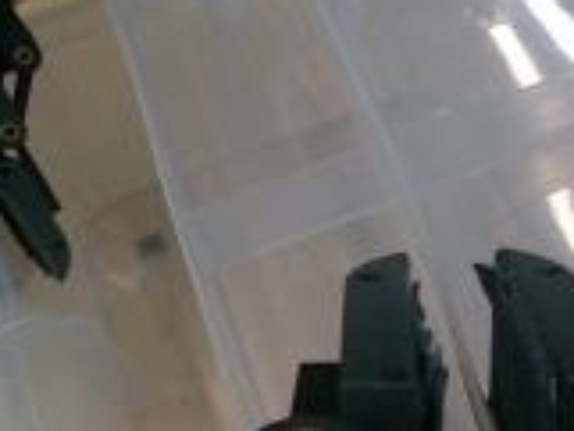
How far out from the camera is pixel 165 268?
329 mm

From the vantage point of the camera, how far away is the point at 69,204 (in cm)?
34.6

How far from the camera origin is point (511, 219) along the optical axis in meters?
0.25

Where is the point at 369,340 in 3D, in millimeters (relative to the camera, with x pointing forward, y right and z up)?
(85, 9, -14)

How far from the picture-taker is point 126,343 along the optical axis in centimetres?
31.5

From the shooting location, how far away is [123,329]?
0.32 metres

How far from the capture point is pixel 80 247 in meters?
0.34

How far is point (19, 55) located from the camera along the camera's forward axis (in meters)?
0.24

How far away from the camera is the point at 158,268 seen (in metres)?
0.33

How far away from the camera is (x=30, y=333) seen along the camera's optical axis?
230 millimetres
